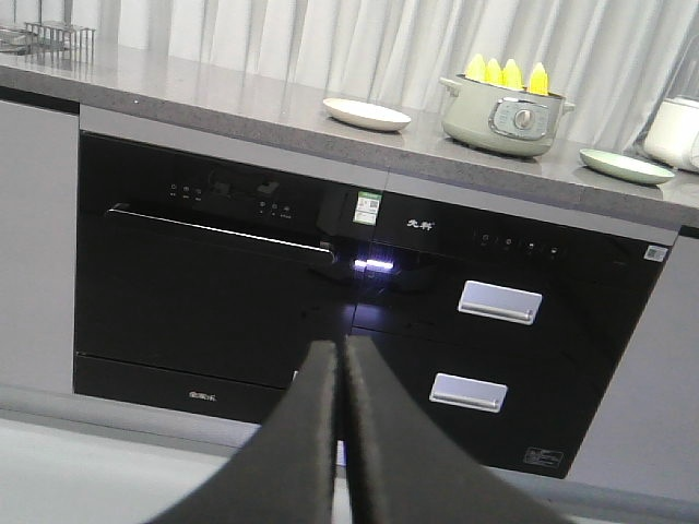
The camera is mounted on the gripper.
Operator: How far is the point at [128, 34] from me, looking through this camera? In cm, please. Number only.
Robot: 156.8
Operator: Guess how far the point at [309, 307] is from the lens. In cm, please. Number only.
Robot: 114.9
Operator: For this photo, is the point at [345, 166] or the point at [283, 491] closer to the camera?
Robot: point at [283, 491]
